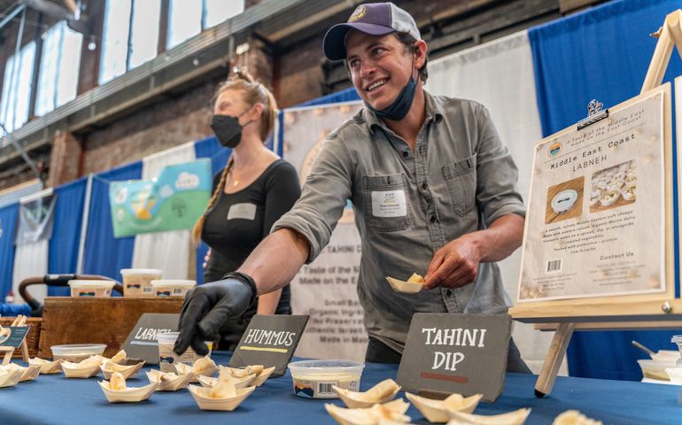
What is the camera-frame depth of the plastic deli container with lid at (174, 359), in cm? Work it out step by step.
Edges: (158, 356), (199, 356)
Real size across the view ≈ 8.7 cm
Apparent size = 199 - 158 = 41 px
Focal length ≈ 510 px
Distance = focal length * real size / apparent size = 510 * 8.7 / 41 = 108.2 cm
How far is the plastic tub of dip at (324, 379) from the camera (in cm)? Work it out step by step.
Edges: (288, 368), (363, 368)
Real size across the view ≈ 12.3 cm
Apparent size = 363 - 288 = 75 px
Distance = focal length * real size / apparent size = 510 * 12.3 / 75 = 83.6 cm
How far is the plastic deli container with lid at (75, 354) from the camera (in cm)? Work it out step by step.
Edges: (50, 349), (106, 347)
Real size across the view ≈ 13.3 cm
Apparent size = sqrt((106 - 50)^2 + (349 - 347)^2) = 56 px
Distance = focal length * real size / apparent size = 510 * 13.3 / 56 = 121.1 cm
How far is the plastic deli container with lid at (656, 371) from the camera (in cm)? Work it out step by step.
Edges: (637, 363), (675, 366)
Real size across the view ≈ 8.9 cm
Apparent size = sqrt((675 - 637)^2 + (366 - 363)^2) = 38 px
Distance = focal length * real size / apparent size = 510 * 8.9 / 38 = 119.4 cm
